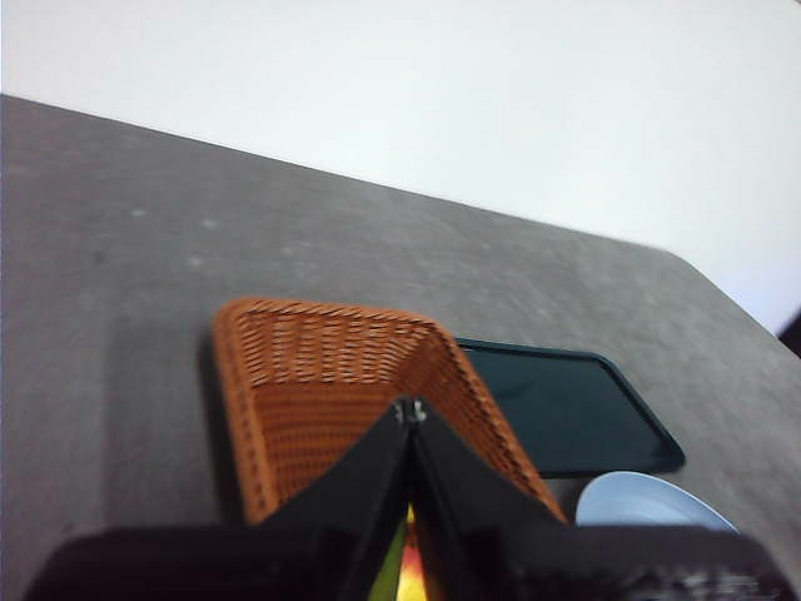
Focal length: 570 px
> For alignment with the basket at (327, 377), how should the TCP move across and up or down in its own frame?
6.6 centimetres to the left, 14.4 centimetres down.
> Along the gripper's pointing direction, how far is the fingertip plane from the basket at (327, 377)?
28.8 centimetres.
